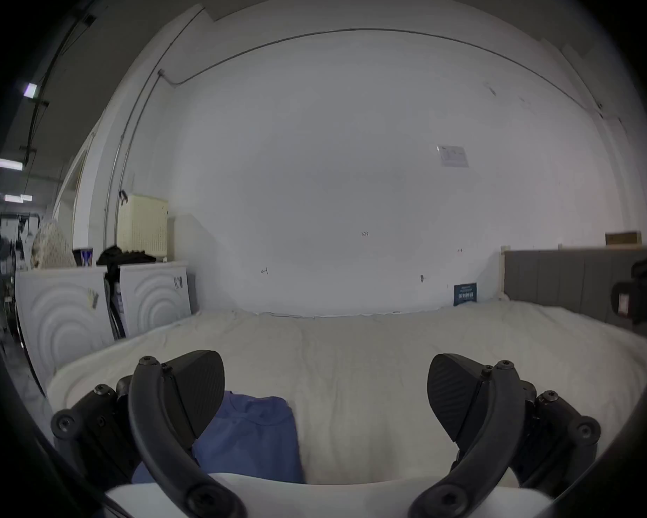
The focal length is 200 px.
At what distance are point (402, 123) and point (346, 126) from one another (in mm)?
386

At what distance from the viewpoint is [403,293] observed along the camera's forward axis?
1.119m

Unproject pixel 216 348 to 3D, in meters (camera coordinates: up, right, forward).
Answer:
(-0.330, -0.398, 0.627)

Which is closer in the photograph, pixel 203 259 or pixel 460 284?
pixel 460 284

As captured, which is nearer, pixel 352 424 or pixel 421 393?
pixel 352 424

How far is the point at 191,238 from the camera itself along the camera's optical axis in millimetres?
1344

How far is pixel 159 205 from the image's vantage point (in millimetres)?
1155

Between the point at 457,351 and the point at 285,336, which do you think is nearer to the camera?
the point at 457,351

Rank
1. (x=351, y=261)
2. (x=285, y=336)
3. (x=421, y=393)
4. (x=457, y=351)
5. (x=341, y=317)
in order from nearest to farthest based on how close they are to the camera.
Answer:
1. (x=421, y=393)
2. (x=457, y=351)
3. (x=285, y=336)
4. (x=341, y=317)
5. (x=351, y=261)

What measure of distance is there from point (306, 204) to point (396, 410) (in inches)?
44.03

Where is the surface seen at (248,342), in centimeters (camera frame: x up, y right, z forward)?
(-32.5, -29.5, 70.4)

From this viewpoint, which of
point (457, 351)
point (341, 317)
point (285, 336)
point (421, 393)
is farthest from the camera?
point (341, 317)

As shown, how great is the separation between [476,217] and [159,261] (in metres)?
2.271

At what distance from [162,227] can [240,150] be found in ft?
2.751

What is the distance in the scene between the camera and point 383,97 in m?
1.096

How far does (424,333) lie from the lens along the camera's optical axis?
2.304ft

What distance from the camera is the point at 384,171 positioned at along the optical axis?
3.680 ft

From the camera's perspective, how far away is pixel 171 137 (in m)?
1.385

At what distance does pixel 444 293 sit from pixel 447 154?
920 mm

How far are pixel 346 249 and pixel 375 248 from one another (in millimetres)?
173

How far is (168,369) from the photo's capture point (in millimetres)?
54

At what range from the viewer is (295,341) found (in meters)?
0.728

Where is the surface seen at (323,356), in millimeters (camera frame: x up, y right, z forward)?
(-314, -2, 597)
